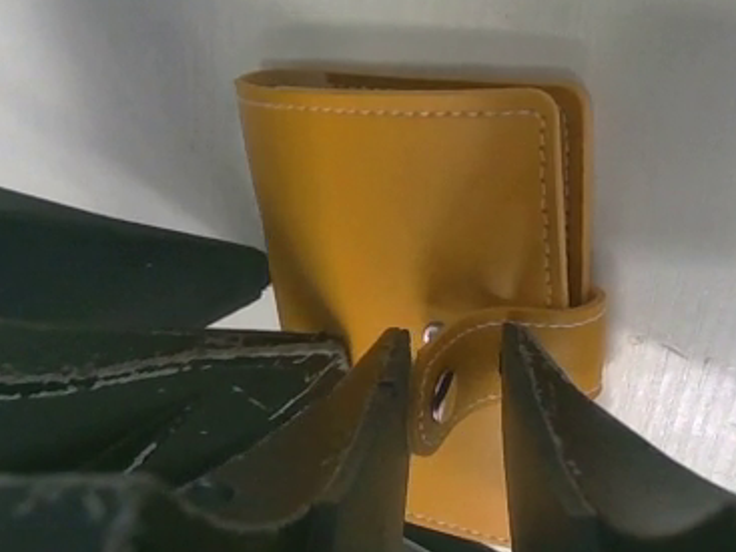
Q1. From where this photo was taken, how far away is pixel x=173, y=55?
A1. 20.2 cm.

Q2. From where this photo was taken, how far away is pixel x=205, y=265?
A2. 18.8 cm.

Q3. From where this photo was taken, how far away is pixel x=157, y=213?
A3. 23.1 cm.

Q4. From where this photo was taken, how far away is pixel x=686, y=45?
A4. 12.8 cm.

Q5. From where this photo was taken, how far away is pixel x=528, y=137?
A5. 14.3 cm.

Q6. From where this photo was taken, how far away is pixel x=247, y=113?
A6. 17.6 cm.

